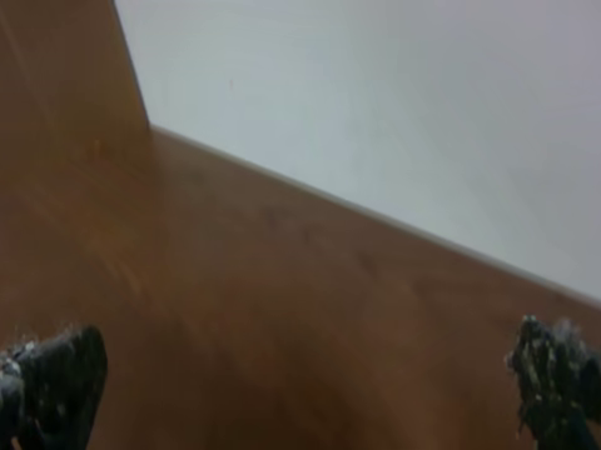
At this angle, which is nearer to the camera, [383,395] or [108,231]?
[383,395]

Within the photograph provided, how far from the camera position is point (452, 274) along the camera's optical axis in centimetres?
56.5

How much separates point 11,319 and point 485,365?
610 mm

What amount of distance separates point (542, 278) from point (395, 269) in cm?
19.7

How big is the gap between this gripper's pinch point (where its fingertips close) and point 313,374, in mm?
387

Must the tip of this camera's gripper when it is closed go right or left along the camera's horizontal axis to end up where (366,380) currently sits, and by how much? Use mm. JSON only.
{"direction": "right", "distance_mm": 72}

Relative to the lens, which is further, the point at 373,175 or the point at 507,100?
the point at 373,175

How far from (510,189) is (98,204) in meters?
0.699

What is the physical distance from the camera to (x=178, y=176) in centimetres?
83.1

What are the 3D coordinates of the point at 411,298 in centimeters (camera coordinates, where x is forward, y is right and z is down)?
(53.7, 14.7, 9.7)

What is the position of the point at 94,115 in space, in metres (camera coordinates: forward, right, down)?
(0.924, -0.471, -0.251)

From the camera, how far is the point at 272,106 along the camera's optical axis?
2.383 ft

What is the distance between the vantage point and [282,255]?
62.0 centimetres

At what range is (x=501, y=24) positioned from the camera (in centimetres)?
43.5

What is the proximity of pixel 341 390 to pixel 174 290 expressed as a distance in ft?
0.902

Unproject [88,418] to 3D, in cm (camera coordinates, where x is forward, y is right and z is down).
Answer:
(8.8, -4.6, 4.2)

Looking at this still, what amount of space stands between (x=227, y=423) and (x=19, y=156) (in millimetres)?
756

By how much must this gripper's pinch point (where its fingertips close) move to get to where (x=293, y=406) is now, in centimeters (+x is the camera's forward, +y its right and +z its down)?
(33.4, -0.7, 15.8)

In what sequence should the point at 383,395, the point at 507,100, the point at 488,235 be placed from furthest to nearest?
the point at 488,235 → the point at 507,100 → the point at 383,395

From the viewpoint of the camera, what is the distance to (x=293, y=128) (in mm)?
717

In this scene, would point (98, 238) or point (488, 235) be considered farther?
point (98, 238)

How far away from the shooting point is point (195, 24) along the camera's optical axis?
29.37 inches

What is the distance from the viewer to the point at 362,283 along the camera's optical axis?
564 mm

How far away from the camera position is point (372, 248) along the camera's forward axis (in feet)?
2.033

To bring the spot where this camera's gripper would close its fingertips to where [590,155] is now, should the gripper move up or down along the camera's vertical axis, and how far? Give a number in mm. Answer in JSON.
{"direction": "up", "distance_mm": 111}

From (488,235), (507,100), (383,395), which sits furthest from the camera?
(488,235)

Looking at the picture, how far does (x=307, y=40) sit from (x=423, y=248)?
0.358 metres
